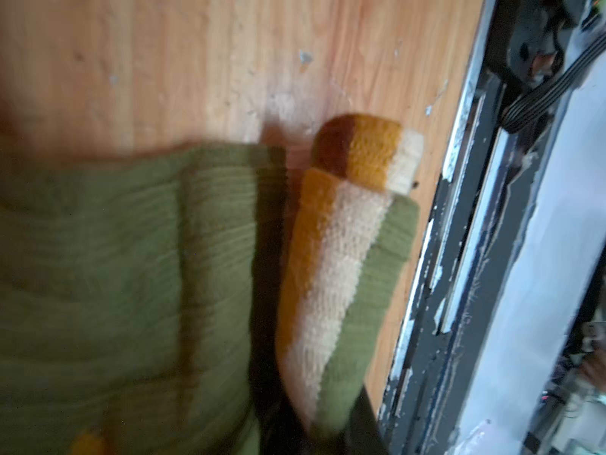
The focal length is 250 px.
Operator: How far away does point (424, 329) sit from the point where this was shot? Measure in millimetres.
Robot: 155
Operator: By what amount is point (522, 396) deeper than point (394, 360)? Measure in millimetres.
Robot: 211
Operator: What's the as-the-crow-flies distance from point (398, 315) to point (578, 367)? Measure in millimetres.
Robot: 833
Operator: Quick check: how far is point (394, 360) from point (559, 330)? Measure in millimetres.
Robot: 431
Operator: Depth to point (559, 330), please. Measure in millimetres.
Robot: 380
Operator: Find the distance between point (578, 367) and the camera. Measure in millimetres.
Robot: 592
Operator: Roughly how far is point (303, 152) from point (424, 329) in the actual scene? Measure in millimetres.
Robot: 135
